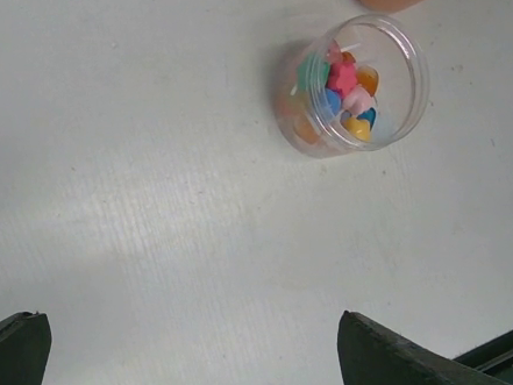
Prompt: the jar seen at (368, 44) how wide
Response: 10.3 centimeters

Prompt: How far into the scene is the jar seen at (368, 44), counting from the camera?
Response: 34.5 centimeters

